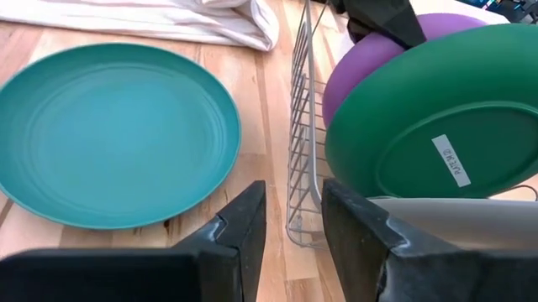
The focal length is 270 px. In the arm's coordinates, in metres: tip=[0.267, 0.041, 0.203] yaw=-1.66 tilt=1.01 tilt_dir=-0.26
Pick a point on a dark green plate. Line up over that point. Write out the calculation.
Dark green plate: pixel (432, 134)
Spot straight below the gripper: (224, 290)
Offset right in the image ~ 0.143 m
Offset up in the image ~ 0.098 m
Image right, in the arm's axes = (cos(yaw), sin(yaw)) = (cos(-1.66), sin(-1.66)) = (-0.089, -0.996)
Image up, in the arm's axes = (-sin(yaw), cos(yaw)) = (0.996, -0.089)
Move = offset right * image right + offset up * image up = 0.143 * (-0.089, -0.996) + 0.098 * (0.996, -0.089) = (0.085, -0.151) m
Goal = tip + move = (0.267, 0.041) + (0.085, -0.151) = (0.352, -0.110) m
Length of the move = sqrt(0.085**2 + (-0.151)**2) = 0.173 m
Lined up before moving (within 0.02 m)? 0.173 >= 0.02, so no
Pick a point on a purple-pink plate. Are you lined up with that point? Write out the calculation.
Purple-pink plate: pixel (376, 49)
Spot straight below the gripper: (224, 290)
Offset right in the image ~ 0.099 m
Offset up in the image ~ 0.179 m
Image right, in the arm's axes = (cos(yaw), sin(yaw)) = (cos(-1.66), sin(-1.66)) = (-0.089, -0.996)
Image up, in the arm's axes = (-sin(yaw), cos(yaw)) = (0.996, -0.089)
Move = offset right * image right + offset up * image up = 0.099 * (-0.089, -0.996) + 0.179 * (0.996, -0.089) = (0.169, -0.115) m
Goal = tip + move = (0.267, 0.041) + (0.169, -0.115) = (0.436, -0.074) m
Length of the move = sqrt(0.169**2 + (-0.115)**2) = 0.204 m
Lined up (within 0.02 m)? 0.204 >= 0.02, so no
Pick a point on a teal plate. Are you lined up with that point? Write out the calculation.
Teal plate: pixel (120, 124)
Spot straight below the gripper: (224, 290)
Offset right in the image ~ -0.146 m
Offset up in the image ~ 0.174 m
Image right, in the arm's axes = (cos(yaw), sin(yaw)) = (cos(-1.66), sin(-1.66)) = (-0.089, -0.996)
Image up, in the arm's axes = (-sin(yaw), cos(yaw)) = (0.996, -0.089)
Move = offset right * image right + offset up * image up = -0.146 * (-0.089, -0.996) + 0.174 * (0.996, -0.089) = (0.186, 0.130) m
Goal = tip + move = (0.267, 0.041) + (0.186, 0.130) = (0.453, 0.171) m
Length of the move = sqrt(0.186**2 + 0.130**2) = 0.227 m
Lined up (within 0.02 m)? 0.227 >= 0.02, so no
